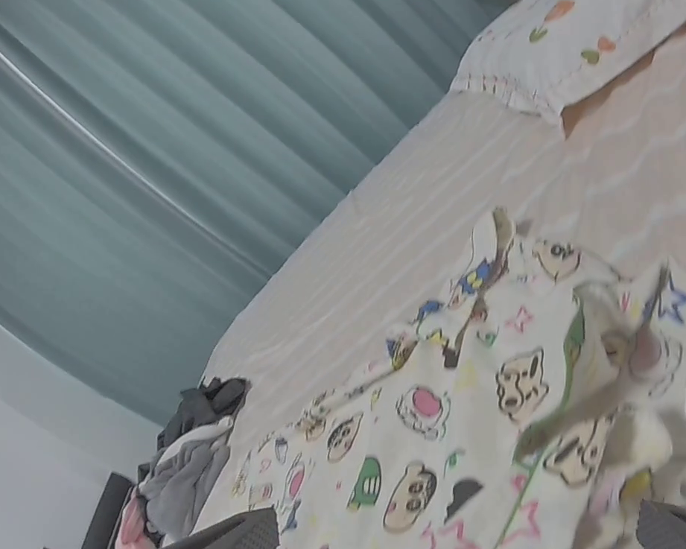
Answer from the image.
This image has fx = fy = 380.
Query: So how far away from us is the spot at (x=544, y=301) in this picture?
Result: ~22.8 cm
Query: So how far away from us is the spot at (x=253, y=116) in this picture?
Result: ~157.3 cm
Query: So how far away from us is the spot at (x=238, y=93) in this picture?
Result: ~153.6 cm
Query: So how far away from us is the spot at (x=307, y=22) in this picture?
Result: ~138.3 cm
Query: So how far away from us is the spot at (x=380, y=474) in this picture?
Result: ~27.7 cm
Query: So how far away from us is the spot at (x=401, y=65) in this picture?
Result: ~141.9 cm
